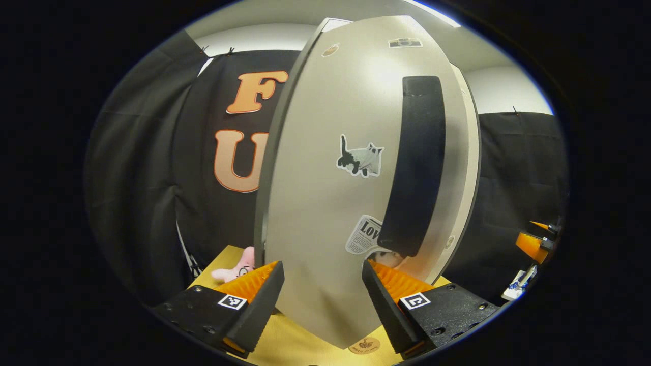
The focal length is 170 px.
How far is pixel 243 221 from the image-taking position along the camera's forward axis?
0.69 meters

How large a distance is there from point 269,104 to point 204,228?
30.67 inches

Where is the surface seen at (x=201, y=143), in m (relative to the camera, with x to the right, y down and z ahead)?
(-0.606, -0.237, 0.605)

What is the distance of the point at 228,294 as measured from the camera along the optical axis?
0.223ft

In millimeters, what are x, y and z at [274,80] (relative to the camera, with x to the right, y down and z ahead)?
(-259, -610, 639)

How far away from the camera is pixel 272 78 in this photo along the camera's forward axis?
25.05 inches

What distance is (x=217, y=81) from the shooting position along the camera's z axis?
0.57m

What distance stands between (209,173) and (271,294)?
75.8 cm

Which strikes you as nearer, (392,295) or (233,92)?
(392,295)

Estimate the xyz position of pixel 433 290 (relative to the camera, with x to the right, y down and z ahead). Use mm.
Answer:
(67, 74, 62)

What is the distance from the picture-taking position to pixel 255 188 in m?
0.68

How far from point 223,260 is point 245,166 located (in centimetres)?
48.3

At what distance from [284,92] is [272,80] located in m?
0.61

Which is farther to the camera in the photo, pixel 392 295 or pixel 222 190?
pixel 222 190

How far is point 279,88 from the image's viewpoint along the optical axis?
0.65 metres

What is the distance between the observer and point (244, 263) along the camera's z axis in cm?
35.7

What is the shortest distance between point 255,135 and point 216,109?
0.30m

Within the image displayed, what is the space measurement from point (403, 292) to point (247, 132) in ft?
2.55

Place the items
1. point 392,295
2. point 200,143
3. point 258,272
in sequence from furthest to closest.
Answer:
point 200,143, point 258,272, point 392,295

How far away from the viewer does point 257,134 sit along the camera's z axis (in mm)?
651

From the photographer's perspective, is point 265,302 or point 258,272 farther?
point 258,272

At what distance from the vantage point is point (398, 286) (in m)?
0.09

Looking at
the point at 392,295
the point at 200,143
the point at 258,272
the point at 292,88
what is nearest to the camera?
the point at 392,295
